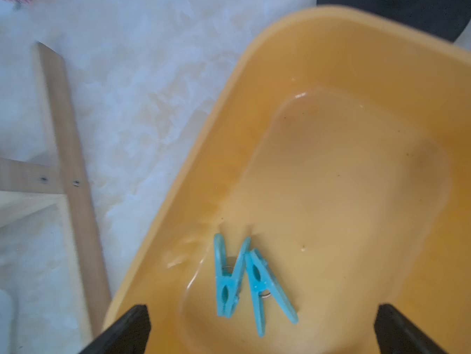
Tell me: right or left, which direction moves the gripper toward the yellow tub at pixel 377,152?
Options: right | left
right
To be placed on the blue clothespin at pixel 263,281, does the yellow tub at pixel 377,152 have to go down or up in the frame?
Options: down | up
down
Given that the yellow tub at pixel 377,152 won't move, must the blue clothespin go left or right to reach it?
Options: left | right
right
